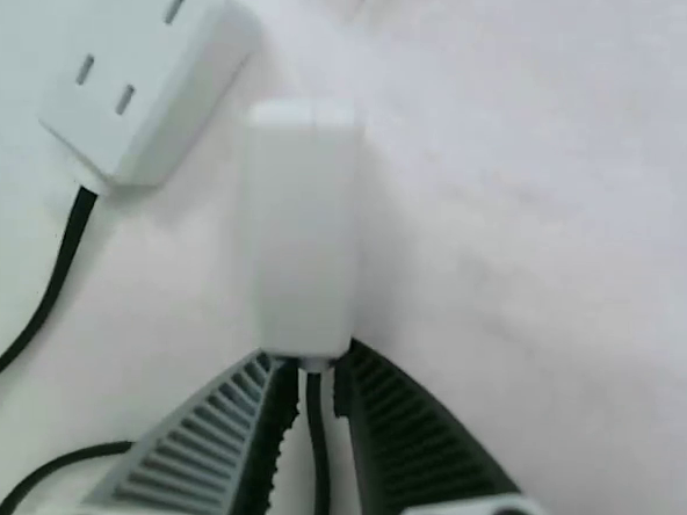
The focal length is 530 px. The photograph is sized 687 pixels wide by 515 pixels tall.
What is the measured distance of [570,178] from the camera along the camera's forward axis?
0.12 m

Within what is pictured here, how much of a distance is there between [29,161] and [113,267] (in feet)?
0.14

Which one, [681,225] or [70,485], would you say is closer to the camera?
[681,225]

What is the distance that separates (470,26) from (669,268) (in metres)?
0.07

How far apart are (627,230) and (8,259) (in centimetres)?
16.9

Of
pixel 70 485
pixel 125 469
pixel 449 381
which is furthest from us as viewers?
pixel 70 485

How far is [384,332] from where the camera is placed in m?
0.13

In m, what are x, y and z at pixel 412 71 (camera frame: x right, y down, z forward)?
(0.016, -0.044, 0.124)

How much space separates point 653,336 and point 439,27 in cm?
8.3

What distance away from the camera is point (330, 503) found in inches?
5.46

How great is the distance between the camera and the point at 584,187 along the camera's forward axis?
0.385 feet

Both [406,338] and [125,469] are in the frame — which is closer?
[125,469]

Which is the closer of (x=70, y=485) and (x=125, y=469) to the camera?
(x=125, y=469)

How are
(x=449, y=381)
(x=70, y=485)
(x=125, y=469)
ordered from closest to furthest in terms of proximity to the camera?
1. (x=125, y=469)
2. (x=449, y=381)
3. (x=70, y=485)

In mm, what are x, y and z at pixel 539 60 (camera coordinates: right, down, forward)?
(43, -43, 117)

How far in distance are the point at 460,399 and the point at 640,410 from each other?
0.126 feet

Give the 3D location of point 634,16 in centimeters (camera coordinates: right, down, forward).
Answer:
(6.1, -5.0, 11.2)

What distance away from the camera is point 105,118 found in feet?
0.42

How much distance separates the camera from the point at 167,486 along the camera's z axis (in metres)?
0.10

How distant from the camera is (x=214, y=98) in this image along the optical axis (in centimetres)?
13.7

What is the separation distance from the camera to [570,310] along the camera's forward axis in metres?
0.12

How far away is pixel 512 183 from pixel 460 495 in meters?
0.07

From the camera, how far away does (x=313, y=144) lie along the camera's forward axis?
0.12 m
